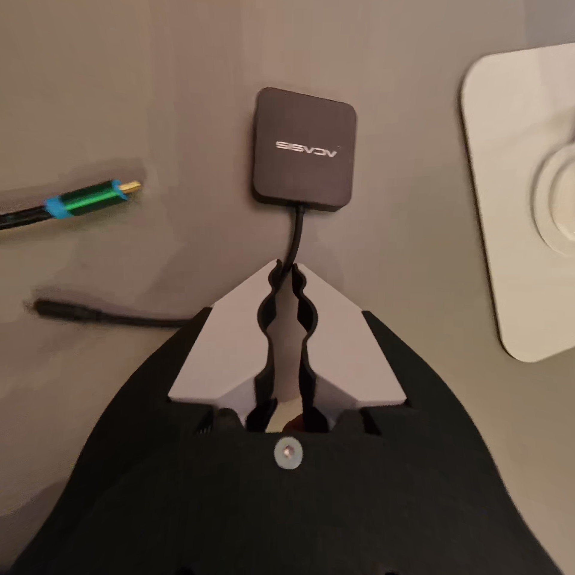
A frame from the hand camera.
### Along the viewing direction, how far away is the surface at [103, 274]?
The camera is 137mm from the surface at [103, 274].

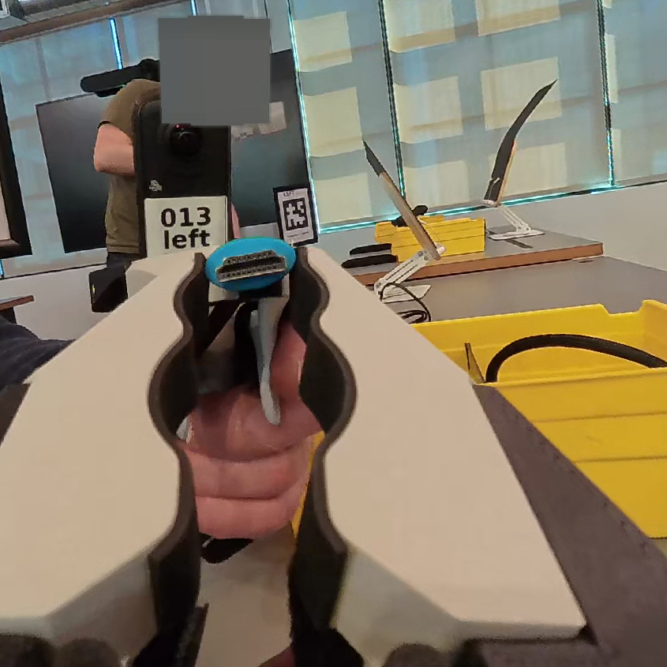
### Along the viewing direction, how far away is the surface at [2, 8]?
The camera is 4281mm from the surface at [2, 8].

